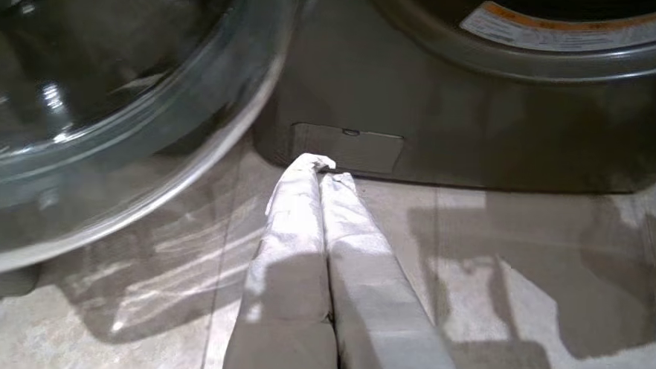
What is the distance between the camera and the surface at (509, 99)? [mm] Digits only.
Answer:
630
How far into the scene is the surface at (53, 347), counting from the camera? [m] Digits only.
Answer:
0.647
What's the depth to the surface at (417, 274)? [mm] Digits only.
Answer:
766
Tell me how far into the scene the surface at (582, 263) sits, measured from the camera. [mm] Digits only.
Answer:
805
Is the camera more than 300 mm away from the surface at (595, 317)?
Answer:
yep
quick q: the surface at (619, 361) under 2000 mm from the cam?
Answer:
yep
